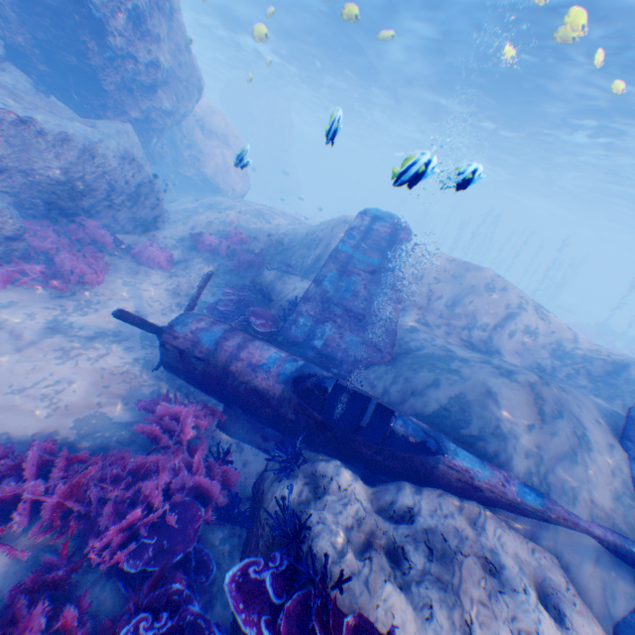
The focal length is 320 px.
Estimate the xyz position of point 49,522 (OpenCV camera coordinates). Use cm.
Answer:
(-344, 262, 407)

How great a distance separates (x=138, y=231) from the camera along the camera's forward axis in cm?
1270

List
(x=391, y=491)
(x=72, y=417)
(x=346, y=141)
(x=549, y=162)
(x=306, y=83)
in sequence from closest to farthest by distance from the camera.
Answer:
(x=391, y=491), (x=72, y=417), (x=549, y=162), (x=306, y=83), (x=346, y=141)

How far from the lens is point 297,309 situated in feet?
26.1

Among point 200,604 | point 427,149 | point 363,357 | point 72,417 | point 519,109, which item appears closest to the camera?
point 200,604

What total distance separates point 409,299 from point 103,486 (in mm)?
8930

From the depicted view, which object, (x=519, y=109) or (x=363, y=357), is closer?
(x=363, y=357)

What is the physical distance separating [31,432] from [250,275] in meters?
8.45

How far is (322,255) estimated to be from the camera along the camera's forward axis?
40.4 ft

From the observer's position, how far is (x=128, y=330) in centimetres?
789

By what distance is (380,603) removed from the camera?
2996 millimetres

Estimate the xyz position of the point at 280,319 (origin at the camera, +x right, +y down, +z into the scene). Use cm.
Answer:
(-99, 7, 841)

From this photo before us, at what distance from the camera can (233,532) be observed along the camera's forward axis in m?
4.84

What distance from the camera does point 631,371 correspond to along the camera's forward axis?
311 inches

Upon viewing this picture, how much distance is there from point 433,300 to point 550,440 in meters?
5.67

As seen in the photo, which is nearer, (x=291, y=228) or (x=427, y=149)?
(x=291, y=228)

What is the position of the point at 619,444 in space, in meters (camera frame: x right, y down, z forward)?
(5.04, 2.11, 5.29)

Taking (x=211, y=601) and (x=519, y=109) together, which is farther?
(x=519, y=109)

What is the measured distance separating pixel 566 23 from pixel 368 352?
1010 centimetres

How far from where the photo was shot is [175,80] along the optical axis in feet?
44.2

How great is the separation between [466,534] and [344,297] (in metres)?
5.39

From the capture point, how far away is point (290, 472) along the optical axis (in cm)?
480

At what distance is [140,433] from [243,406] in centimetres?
182
